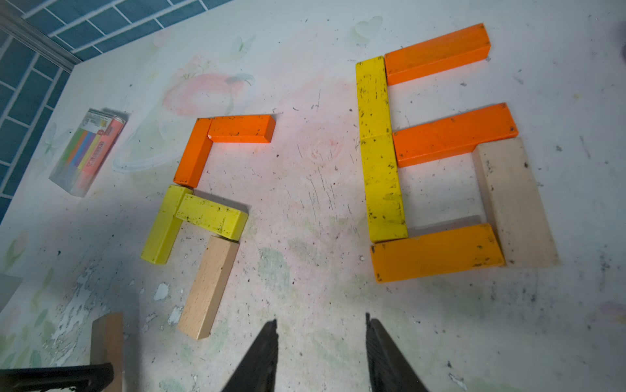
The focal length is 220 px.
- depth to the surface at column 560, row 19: 20 cm
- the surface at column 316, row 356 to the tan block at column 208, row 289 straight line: 12 cm
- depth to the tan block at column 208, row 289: 22 cm
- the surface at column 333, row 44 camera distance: 28 cm
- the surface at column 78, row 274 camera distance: 32 cm
